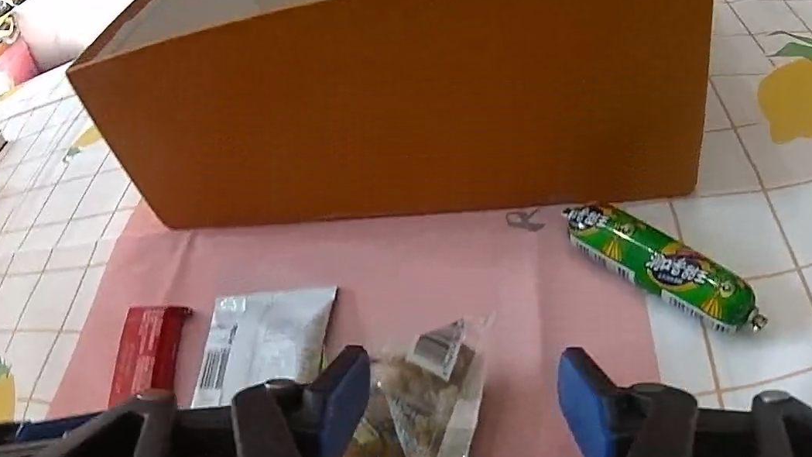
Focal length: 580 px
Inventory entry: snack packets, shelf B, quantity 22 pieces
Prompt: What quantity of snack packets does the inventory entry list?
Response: 22 pieces

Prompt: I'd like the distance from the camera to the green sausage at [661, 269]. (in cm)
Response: 21.3

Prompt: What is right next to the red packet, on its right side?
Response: A white packet with a barcode

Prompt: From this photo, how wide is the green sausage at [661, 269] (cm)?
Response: 2.3

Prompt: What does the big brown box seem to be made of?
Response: Cardboard

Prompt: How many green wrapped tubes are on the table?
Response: One

